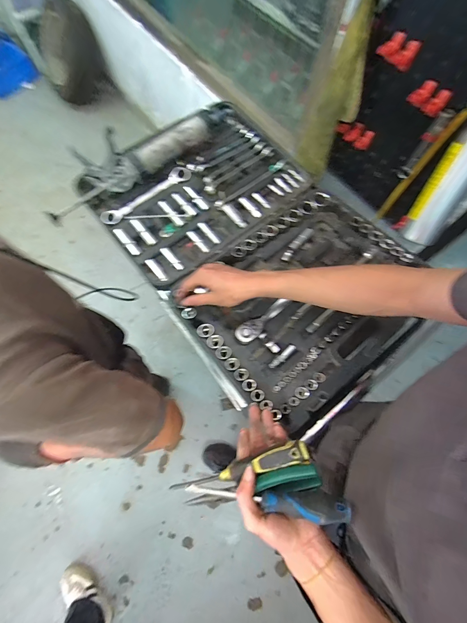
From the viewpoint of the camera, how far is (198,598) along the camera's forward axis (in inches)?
48.58

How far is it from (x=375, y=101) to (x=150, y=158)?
58.3 cm

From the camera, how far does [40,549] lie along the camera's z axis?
125.2 centimetres

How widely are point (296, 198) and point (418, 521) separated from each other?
615mm

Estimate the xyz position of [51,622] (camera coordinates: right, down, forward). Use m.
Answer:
(-0.802, 1.369, 1.204)

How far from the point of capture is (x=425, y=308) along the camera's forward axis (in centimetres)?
38.9

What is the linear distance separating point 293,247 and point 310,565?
1.764 feet

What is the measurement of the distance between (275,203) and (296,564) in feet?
2.166

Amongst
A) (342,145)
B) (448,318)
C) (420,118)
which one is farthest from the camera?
(342,145)

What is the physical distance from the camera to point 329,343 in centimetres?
53.2

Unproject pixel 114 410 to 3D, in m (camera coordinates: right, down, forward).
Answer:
(-0.143, 0.119, 0.330)

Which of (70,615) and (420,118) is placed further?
(70,615)

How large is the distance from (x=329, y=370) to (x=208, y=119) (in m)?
0.645

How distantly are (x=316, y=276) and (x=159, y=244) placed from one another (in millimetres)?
362

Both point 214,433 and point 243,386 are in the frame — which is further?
point 214,433

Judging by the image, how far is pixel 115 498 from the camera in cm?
133.9

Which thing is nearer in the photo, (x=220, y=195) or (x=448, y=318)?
(x=448, y=318)

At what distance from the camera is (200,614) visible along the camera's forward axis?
121.7 cm

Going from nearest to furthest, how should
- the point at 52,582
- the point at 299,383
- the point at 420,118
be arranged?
the point at 299,383 < the point at 420,118 < the point at 52,582

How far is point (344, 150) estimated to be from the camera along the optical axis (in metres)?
0.827

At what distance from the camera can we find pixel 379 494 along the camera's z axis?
1.122 feet

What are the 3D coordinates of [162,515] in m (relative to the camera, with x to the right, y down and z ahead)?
(-0.351, 1.000, 1.341)

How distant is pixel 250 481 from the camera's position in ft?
1.157
